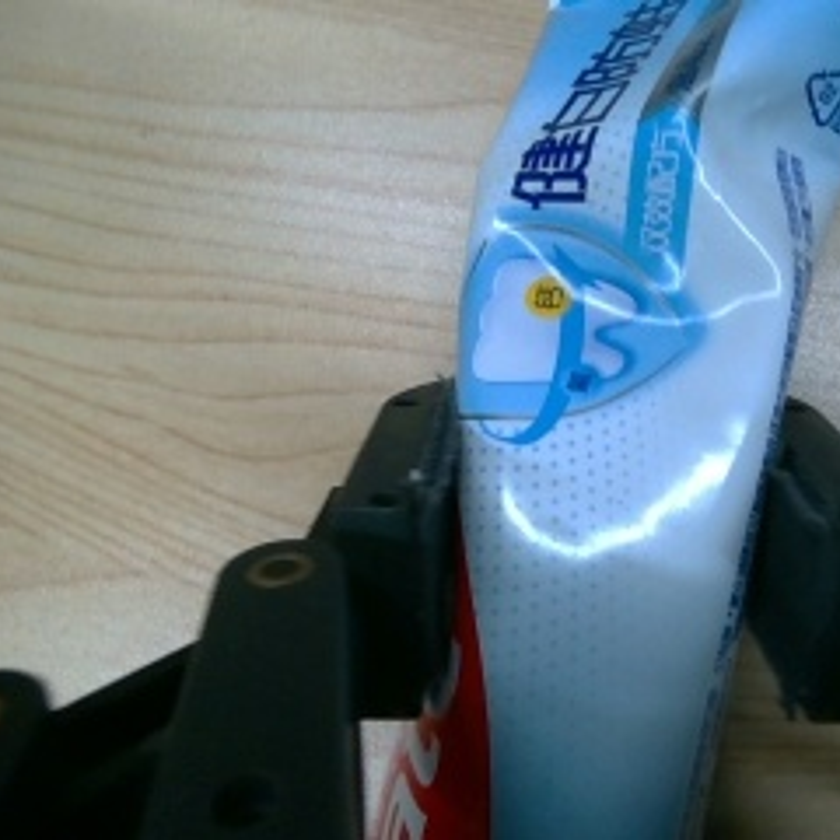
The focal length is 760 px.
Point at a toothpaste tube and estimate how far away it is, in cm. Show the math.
Pixel: (663, 173)
Endpoints: (458, 381), (776, 451)
Apparent size = √((776 - 458)² + (451 - 381)²) = 326 px
Real size ≈ 3.4 cm
Distance = focal length · real size / apparent size = 760 · 3.4 / 326 = 7.9 cm
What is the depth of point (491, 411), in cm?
8.1
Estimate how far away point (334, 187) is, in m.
0.127
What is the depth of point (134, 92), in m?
0.134
